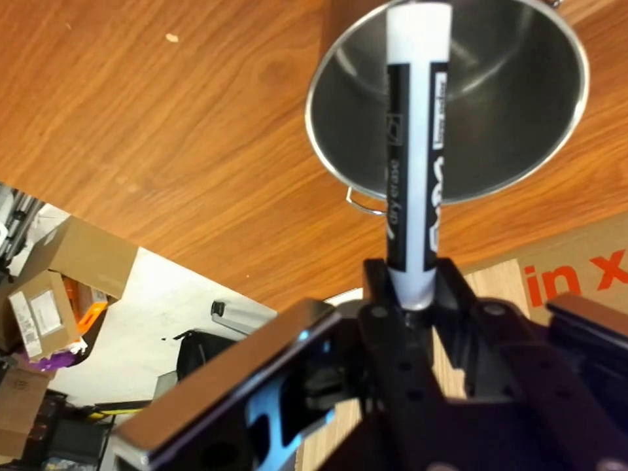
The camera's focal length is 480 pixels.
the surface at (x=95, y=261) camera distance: 1541 millimeters
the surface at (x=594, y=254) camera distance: 313 millimeters
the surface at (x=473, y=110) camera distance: 229 millimeters
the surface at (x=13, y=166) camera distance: 328 millimeters
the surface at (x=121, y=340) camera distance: 2914 millimeters
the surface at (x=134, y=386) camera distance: 3697 millimeters
